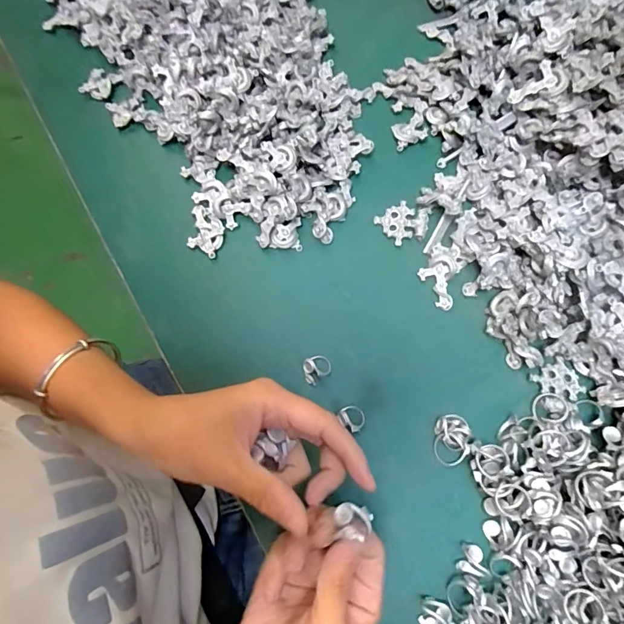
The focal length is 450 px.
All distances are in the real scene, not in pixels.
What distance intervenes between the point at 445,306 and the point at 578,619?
0.23 metres

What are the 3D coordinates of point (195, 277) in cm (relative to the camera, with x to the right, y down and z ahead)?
(-10.2, -3.0, 39.1)

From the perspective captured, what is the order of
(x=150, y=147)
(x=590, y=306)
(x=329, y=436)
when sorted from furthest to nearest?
(x=150, y=147) > (x=590, y=306) > (x=329, y=436)

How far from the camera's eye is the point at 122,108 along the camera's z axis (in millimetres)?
424

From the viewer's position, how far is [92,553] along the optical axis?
0.24m

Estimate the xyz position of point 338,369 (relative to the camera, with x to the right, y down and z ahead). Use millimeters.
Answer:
(21, 47, 363)

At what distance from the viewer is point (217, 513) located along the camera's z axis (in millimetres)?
422

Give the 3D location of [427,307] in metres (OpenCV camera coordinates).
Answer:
(0.096, -0.004, 0.372)

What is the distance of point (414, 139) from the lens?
408 millimetres

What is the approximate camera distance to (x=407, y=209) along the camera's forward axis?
1.274ft

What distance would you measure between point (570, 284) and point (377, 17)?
322mm

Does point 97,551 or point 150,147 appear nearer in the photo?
point 97,551

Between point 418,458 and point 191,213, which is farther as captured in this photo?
point 191,213

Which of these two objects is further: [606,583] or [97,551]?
[606,583]

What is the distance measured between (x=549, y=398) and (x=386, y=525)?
156mm

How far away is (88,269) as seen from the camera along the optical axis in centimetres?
119.6

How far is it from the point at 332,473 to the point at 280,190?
227mm

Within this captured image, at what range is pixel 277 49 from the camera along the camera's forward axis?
1.330ft

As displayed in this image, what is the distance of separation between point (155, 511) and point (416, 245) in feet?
0.94

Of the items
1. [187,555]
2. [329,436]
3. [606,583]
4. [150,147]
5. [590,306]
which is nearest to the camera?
[329,436]

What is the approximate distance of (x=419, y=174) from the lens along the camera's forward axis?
401 millimetres

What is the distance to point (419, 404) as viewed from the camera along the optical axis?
0.35 meters

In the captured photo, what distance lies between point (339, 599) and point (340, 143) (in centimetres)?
35.1
